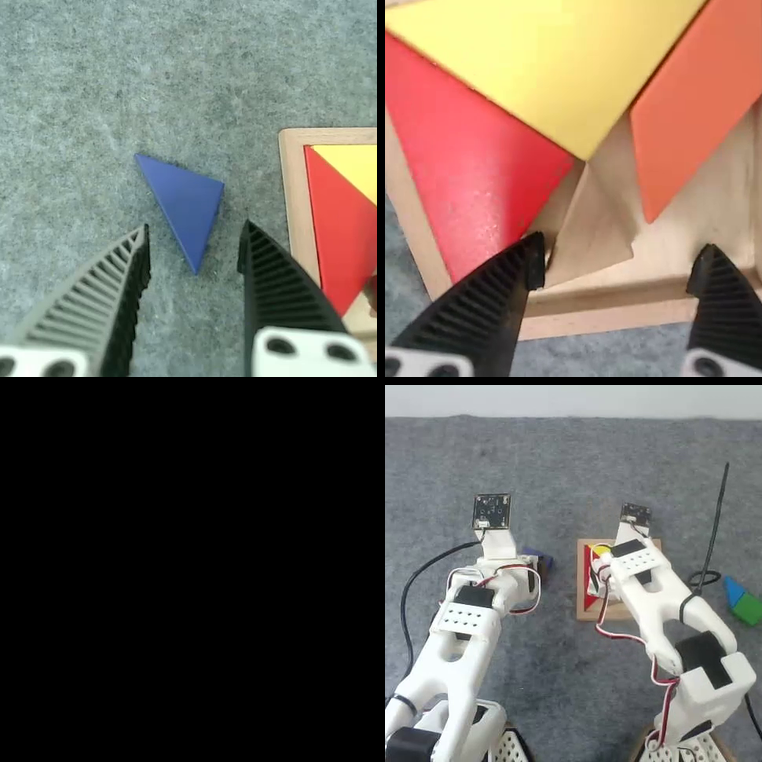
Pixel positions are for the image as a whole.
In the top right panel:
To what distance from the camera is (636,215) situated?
11.4 cm

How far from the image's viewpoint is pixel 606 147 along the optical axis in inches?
4.21

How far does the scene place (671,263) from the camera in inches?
4.70

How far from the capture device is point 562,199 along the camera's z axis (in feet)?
0.37

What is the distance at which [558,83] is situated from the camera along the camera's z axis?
96 mm

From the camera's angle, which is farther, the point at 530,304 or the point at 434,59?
the point at 530,304

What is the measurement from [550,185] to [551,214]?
0.046ft

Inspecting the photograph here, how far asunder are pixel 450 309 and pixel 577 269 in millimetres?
46

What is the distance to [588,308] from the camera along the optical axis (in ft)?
0.40

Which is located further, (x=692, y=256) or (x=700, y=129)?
(x=692, y=256)

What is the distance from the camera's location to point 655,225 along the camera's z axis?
0.379 feet

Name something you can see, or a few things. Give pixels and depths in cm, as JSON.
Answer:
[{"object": "red triangle", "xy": [466, 172], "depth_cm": 10.6}, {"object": "yellow triangle", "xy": [545, 71], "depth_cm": 9.5}, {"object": "orange parallelogram", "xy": [695, 109], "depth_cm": 9.6}]

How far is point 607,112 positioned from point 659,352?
0.09m

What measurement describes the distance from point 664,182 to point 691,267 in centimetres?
3.5

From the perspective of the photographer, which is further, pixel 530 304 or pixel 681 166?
pixel 530 304

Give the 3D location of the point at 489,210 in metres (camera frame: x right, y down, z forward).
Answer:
(-0.026, 0.007, 0.110)

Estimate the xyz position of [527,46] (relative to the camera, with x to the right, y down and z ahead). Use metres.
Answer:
(-0.012, -0.037, 0.093)

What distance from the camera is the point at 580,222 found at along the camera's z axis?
114mm
